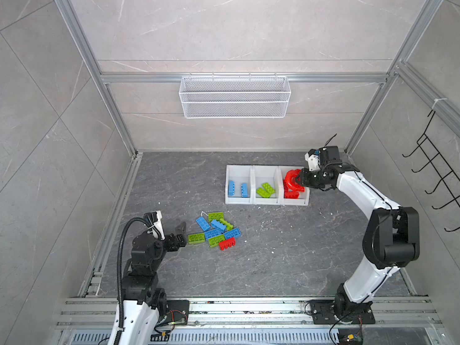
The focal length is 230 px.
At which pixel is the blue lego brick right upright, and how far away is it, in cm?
(231, 184), 105.1 cm
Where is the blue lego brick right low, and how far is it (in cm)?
(244, 190), 103.1 cm
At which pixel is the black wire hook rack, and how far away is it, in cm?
(446, 175), 68.9 cm
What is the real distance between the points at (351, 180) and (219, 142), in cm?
75.1
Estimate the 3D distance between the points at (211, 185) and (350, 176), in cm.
62.8
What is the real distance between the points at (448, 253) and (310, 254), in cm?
41.6
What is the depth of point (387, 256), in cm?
48.8
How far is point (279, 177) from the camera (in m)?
1.017
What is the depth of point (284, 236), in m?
0.926
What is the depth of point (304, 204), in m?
0.996
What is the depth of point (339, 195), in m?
1.058
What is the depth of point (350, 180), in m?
0.626
